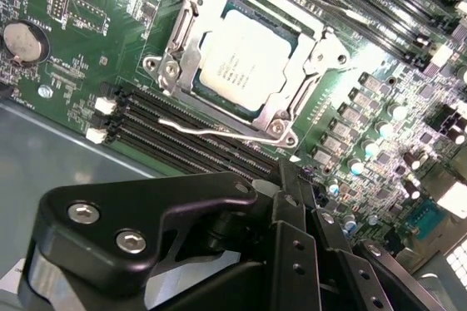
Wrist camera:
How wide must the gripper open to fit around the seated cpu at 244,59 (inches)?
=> About 1.8 inches.
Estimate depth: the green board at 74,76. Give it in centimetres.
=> About 19.5 centimetres.
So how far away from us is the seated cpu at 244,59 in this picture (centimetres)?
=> About 17.9 centimetres.
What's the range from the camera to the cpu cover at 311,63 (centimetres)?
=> About 18.2 centimetres.
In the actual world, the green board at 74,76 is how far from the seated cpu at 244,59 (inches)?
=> About 4.1 inches.
